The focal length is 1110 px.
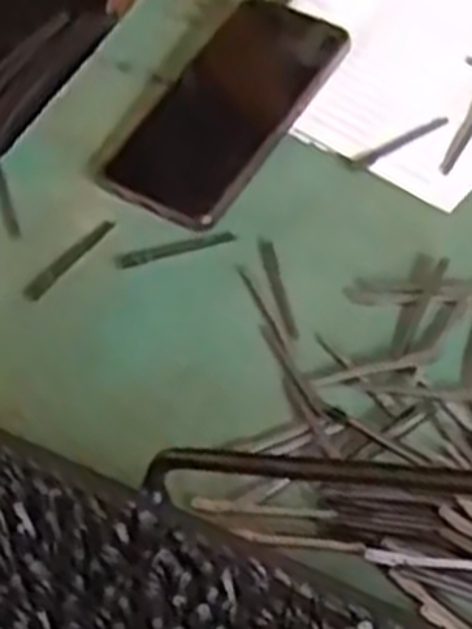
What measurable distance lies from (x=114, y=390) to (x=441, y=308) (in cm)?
17.3

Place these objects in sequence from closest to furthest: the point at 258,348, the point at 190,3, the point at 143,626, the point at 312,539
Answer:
the point at 143,626 → the point at 312,539 → the point at 258,348 → the point at 190,3

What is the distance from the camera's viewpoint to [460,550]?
0.480 m

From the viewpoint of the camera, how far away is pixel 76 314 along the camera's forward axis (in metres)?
0.598

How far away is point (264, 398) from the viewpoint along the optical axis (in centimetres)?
55.1

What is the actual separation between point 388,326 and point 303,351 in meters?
0.047

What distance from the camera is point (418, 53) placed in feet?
2.228

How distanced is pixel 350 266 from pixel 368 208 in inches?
1.60

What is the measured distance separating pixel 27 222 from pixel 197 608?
0.301 m

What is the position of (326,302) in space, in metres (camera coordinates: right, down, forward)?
(0.048, -0.006, 0.585)

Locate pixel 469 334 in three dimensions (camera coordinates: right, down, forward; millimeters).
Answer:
(119, 10, 559)

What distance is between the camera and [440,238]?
1.970 ft

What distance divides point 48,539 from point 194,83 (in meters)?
0.344

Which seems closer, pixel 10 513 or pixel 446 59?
pixel 10 513

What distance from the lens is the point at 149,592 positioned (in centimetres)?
40.4

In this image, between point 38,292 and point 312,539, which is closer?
point 312,539

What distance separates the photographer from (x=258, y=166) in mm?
641

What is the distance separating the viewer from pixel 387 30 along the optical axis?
2.266ft

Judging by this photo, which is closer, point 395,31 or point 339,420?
point 339,420

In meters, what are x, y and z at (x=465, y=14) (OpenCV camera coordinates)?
(0.143, -0.186, 0.699)

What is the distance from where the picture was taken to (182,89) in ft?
2.237

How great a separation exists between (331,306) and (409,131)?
5.21 inches

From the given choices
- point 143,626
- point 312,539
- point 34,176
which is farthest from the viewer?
point 34,176
